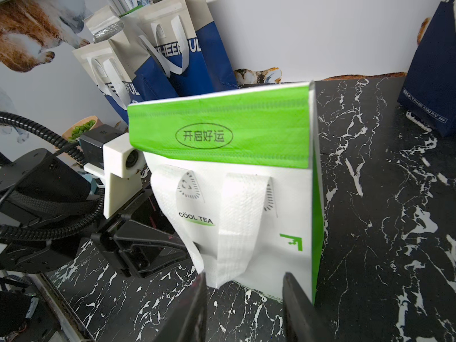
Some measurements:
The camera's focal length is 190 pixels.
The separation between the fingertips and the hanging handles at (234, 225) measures 3.5 centimetres.
